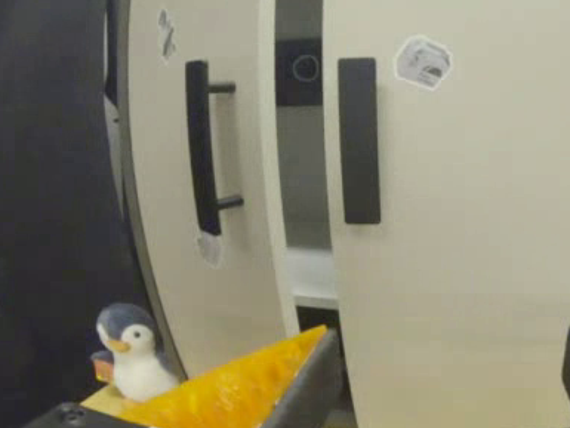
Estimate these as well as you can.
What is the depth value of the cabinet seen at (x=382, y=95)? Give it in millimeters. 351 mm
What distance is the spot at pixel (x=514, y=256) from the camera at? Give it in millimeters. 361 mm
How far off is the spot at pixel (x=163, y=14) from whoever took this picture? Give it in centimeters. 41 cm
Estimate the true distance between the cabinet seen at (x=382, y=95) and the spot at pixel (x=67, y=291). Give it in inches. 42 in
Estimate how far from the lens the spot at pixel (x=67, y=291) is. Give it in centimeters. 112 cm
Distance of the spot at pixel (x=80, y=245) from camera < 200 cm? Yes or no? yes
